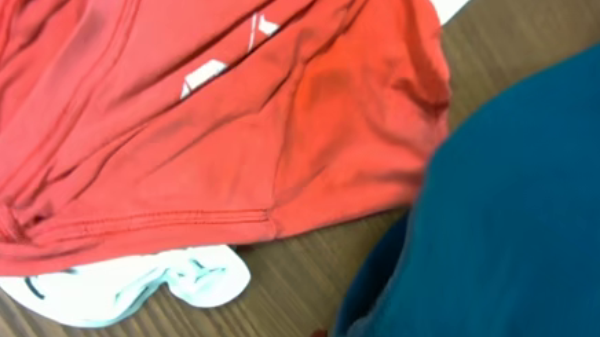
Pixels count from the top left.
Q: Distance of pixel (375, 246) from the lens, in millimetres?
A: Pixel (375, 246) sits about 296 mm away.
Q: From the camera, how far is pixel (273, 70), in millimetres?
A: Approximately 266 mm.
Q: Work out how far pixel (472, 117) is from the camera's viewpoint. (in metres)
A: The depth is 0.326 m.
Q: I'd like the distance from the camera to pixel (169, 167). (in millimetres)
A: 252 mm.
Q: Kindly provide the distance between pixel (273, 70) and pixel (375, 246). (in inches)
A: roughly 5.2 in
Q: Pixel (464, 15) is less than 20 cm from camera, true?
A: No
